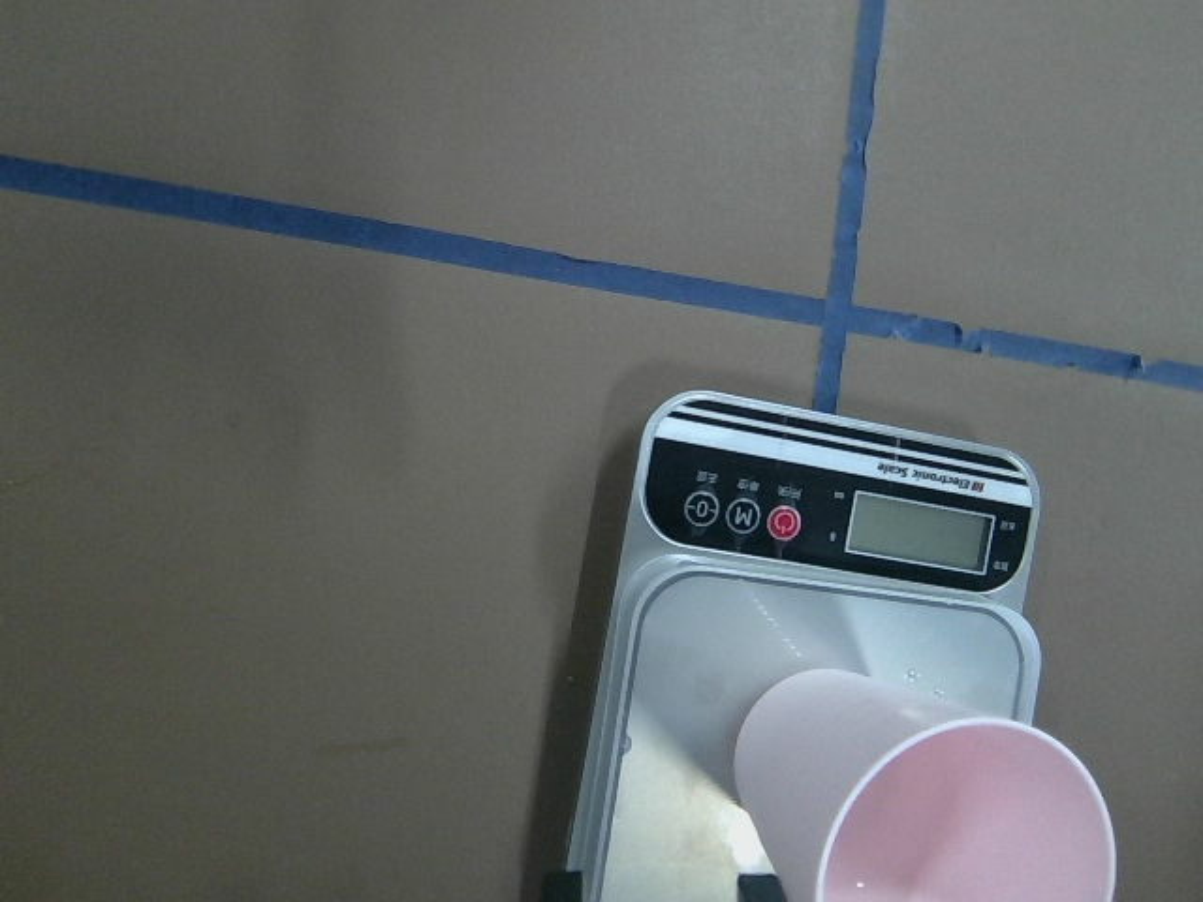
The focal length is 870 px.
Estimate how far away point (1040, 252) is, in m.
0.330
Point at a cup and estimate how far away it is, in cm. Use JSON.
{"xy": [884, 793], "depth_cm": 27.5}
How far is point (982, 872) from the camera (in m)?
0.242
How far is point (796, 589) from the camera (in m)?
0.283
